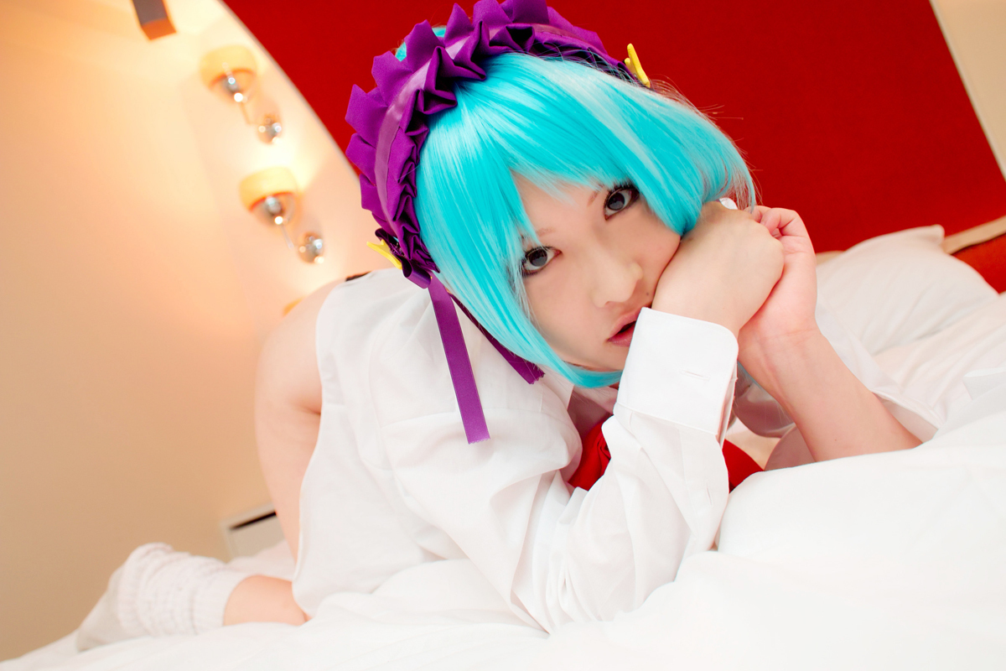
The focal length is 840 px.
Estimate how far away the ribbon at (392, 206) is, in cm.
58.8
